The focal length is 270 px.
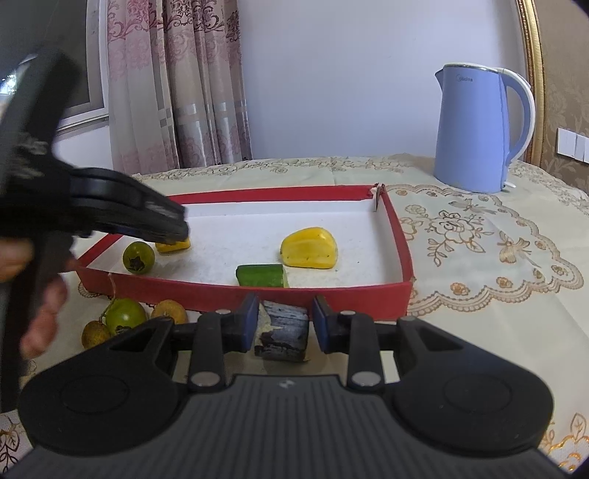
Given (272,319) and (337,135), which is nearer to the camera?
(272,319)

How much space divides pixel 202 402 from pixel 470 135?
1.681 ft

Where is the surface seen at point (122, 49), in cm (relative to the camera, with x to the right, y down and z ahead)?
(-57.9, -65.2, 67.8)

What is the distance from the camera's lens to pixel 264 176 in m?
0.521

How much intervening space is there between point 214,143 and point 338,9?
2.627 feet

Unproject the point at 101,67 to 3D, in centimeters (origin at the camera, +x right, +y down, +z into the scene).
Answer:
(-72.7, -65.8, 75.3)

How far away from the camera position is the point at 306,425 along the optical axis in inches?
1.70

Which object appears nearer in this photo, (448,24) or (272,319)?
(272,319)

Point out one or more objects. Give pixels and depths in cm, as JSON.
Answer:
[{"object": "green fruit", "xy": [139, 257], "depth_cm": 24.2}, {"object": "blue kettle", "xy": [475, 129], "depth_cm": 36.4}]

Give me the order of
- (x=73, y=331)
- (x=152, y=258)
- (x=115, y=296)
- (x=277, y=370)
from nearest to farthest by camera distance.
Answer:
(x=277, y=370) → (x=73, y=331) → (x=115, y=296) → (x=152, y=258)

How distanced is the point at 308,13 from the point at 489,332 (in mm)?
1301

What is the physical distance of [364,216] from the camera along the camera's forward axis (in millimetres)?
323

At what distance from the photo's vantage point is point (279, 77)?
1.141 meters

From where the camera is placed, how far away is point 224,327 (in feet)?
0.302

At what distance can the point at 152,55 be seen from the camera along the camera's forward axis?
0.745 m

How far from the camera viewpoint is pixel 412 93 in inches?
35.18

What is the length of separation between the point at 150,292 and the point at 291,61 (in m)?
1.215

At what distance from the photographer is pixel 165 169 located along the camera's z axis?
89.2 cm
